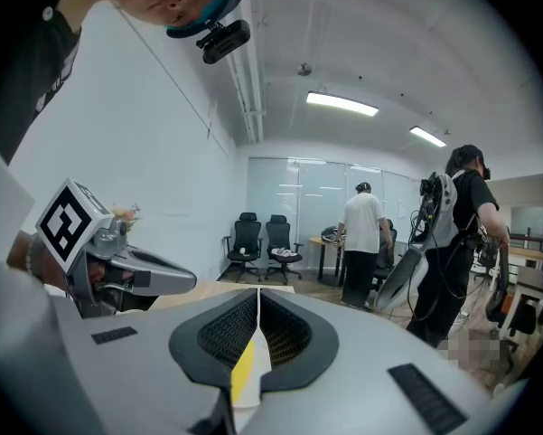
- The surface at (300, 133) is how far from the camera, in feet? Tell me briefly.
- About 8.3 ft from the camera.
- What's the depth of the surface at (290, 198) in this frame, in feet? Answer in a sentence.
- That's 8.5 ft.
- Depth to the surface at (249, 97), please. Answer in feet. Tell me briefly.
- Around 4.8 ft.
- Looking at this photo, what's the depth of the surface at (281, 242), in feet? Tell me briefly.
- 7.8 ft or so.
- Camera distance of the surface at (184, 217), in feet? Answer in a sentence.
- The depth is 3.5 ft.
